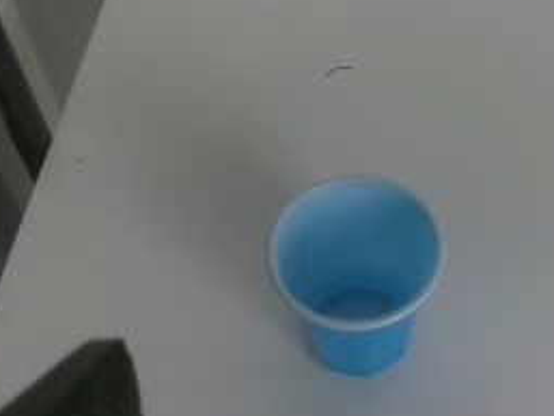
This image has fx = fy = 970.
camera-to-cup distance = 47.0 cm
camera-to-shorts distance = not found
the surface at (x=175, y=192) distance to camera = 52.2 cm
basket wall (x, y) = not in view
